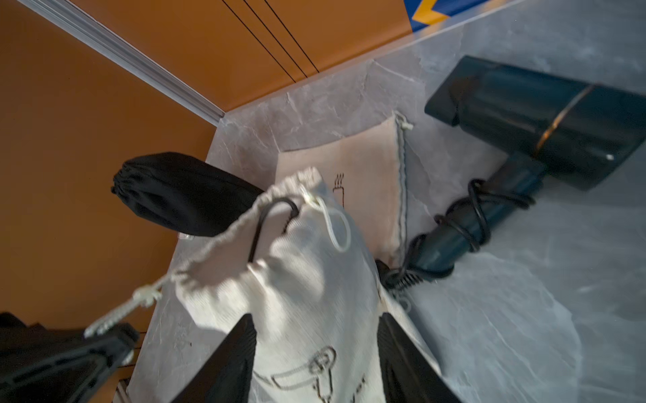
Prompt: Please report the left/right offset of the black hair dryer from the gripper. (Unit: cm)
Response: Right 18.3 cm.

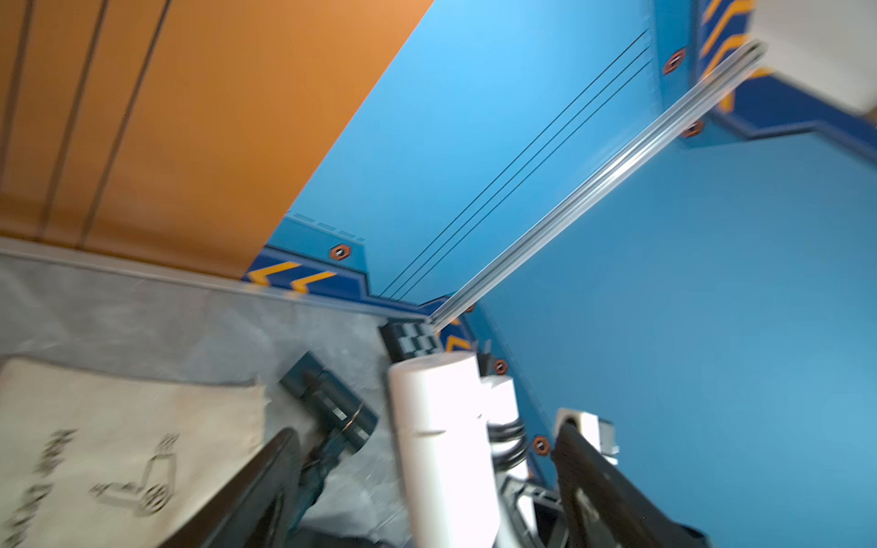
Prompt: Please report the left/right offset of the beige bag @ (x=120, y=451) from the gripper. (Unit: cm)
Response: Left 31.4 cm.

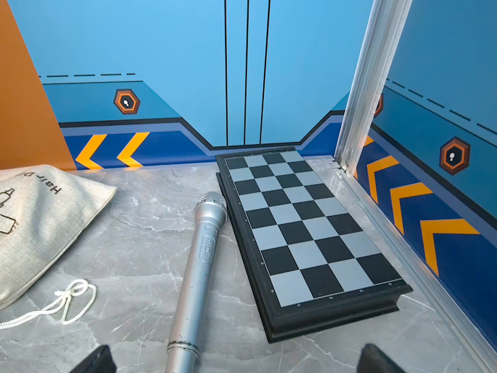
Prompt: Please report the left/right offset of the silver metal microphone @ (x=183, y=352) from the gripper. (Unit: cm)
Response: Left 4.9 cm.

